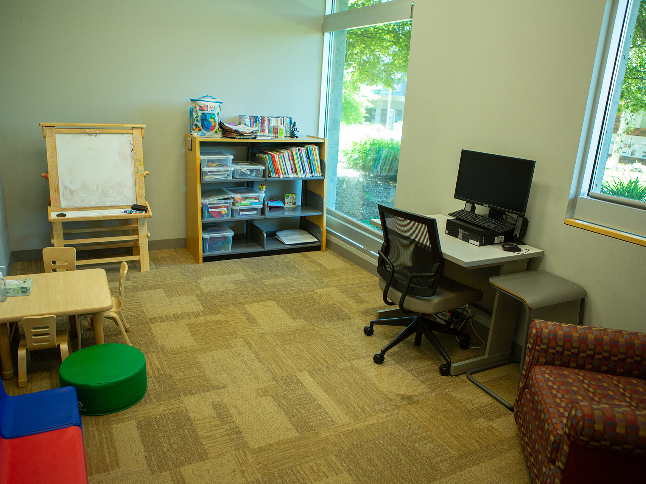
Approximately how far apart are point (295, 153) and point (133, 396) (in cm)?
301

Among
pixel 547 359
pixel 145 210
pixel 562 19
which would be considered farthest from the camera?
pixel 145 210

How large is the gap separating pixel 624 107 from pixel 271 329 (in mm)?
2554

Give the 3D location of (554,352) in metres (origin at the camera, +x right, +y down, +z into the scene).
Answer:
(1.09, 0.52, 2.24)

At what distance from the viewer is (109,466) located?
6.76ft

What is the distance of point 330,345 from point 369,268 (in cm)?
155

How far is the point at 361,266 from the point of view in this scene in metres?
4.73

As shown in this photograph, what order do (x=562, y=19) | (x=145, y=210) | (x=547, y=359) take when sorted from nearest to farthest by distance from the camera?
(x=547, y=359), (x=562, y=19), (x=145, y=210)

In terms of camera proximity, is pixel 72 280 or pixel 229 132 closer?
pixel 72 280

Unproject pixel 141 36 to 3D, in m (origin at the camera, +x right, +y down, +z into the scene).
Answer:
(-1.68, -1.90, 4.39)

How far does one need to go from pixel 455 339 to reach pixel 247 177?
2.53m

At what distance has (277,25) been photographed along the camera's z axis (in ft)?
16.1

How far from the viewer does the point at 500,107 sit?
124 inches

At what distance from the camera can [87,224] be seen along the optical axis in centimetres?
458

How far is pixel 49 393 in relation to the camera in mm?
2026

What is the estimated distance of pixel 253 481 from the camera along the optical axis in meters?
2.02

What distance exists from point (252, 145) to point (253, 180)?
1.37 ft

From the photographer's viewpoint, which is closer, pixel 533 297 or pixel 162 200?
pixel 533 297

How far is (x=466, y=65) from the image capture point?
3.37m

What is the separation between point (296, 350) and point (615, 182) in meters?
2.15

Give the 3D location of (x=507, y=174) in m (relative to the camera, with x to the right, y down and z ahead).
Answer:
(1.15, -0.42, 2.97)

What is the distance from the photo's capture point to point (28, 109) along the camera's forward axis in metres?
4.13

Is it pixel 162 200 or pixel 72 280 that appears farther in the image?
pixel 162 200
